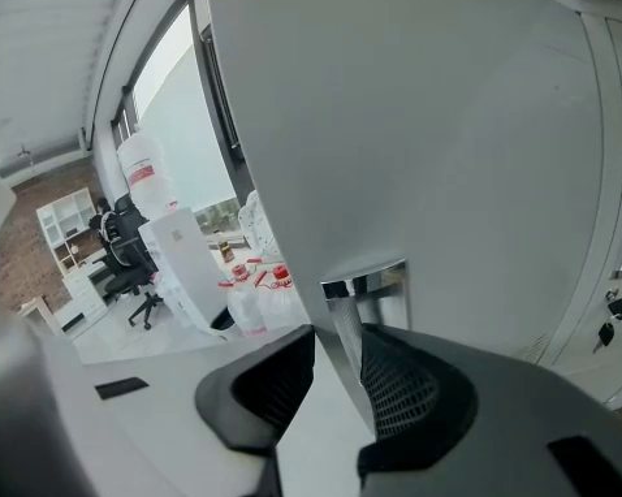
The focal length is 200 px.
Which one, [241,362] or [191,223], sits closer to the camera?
[241,362]

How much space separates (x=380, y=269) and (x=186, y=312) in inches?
63.32

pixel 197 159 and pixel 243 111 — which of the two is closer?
pixel 243 111

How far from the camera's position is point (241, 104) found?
0.231 ft

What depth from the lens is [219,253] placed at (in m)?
1.49

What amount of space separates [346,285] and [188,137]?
1.85 meters

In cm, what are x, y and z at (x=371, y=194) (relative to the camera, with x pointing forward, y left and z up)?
(8.0, -2.6, 2.3)

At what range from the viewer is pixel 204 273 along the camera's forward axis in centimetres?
117.4

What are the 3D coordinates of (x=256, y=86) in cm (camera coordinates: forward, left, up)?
(6.8, 2.5, 6.8)

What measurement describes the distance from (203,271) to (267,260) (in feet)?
1.62

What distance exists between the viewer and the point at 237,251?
1490mm

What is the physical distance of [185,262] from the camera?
3.569ft

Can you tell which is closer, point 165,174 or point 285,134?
point 285,134

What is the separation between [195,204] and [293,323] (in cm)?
159.1

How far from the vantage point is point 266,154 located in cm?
7.9

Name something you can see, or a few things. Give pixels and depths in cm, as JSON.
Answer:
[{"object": "single chrome handle", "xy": [366, 285], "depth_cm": 9.4}]

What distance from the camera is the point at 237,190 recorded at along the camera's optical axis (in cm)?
123.2

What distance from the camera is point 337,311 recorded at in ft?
0.34
